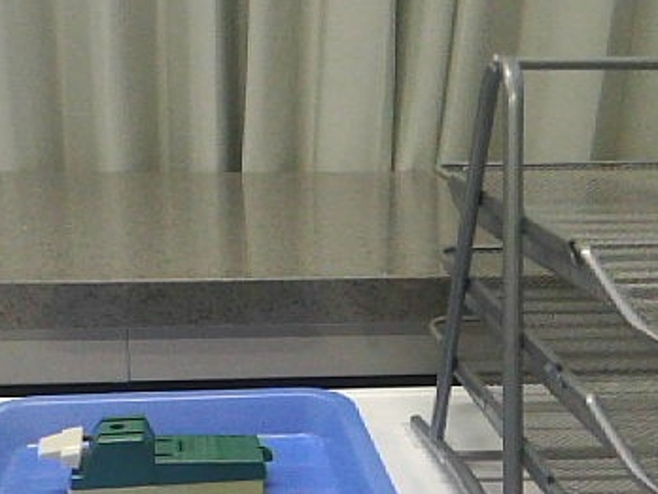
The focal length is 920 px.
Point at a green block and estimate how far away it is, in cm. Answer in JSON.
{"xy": [167, 468], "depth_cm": 56.7}
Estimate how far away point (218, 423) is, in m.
0.68
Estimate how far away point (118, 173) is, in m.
1.32
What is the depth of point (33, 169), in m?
1.34
